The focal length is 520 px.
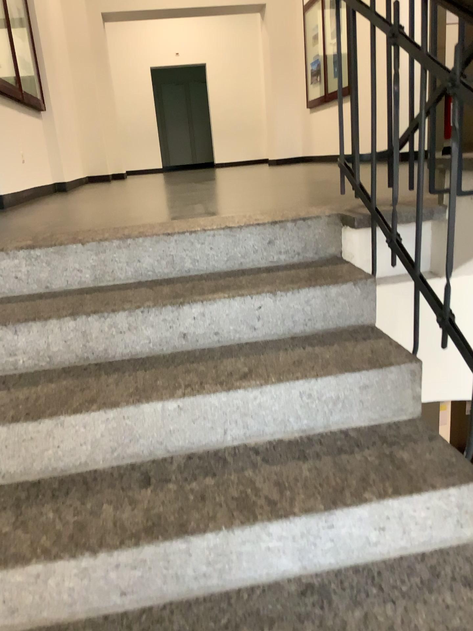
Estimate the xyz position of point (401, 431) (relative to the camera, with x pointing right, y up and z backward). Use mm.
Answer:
(439, -324, -1379)

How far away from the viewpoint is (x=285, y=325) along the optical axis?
1.61 m

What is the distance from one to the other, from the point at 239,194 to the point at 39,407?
6.86 feet

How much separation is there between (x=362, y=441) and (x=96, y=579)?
0.70 metres

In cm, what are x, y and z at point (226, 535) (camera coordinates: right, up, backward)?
(-2, -47, -108)

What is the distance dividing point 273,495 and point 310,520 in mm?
93

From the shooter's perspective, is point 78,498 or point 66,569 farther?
point 78,498

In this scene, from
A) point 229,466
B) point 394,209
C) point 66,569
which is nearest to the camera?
point 66,569

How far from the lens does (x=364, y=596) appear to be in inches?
41.8

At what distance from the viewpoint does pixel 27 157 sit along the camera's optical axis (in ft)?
13.6

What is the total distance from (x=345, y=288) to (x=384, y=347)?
25 cm

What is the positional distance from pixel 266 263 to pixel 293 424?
26.1 inches

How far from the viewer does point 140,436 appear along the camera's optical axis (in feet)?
4.32

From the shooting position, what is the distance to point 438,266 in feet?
6.46

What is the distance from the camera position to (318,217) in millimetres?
1912

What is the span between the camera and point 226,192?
3.06 metres

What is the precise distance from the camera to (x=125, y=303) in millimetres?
1581

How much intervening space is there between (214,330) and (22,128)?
3.34 metres

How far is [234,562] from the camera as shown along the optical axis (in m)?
1.10

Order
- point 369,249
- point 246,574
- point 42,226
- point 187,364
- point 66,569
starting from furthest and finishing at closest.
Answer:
1. point 42,226
2. point 369,249
3. point 187,364
4. point 246,574
5. point 66,569

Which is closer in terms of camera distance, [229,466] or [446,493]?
[446,493]

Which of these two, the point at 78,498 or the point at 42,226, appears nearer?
the point at 78,498

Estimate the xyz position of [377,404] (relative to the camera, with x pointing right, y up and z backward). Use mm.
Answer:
(381, -257, -1404)
